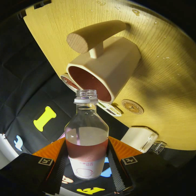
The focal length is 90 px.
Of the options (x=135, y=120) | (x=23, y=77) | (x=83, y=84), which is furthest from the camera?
(x=23, y=77)

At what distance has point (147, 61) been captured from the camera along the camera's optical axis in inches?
5.73

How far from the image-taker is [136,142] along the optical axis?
0.323 metres

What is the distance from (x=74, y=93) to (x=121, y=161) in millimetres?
784

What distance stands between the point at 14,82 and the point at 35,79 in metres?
0.243

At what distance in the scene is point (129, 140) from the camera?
1.231 feet

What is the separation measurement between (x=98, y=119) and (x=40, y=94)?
95.3cm

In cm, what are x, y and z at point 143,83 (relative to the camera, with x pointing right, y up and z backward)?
(11.5, 4.3, -20.2)

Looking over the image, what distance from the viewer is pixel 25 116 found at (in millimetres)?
738

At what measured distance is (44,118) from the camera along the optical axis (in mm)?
725

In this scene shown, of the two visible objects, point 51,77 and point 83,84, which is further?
point 51,77

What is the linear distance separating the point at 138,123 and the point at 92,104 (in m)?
0.404

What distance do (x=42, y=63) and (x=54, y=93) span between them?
0.389m

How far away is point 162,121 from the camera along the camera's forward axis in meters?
0.259

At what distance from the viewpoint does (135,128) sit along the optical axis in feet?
1.411

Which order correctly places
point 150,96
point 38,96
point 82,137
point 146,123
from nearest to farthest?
point 82,137 → point 150,96 → point 146,123 → point 38,96

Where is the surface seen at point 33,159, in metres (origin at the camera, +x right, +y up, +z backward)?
(-0.064, -0.073, -0.052)

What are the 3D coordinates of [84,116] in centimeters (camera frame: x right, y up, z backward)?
(-1.7, -2.7, -11.0)

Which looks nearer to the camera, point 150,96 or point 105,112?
point 150,96

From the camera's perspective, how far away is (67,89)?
0.827m

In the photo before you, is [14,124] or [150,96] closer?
[150,96]

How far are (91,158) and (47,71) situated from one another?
39.87 inches

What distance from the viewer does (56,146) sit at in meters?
0.097
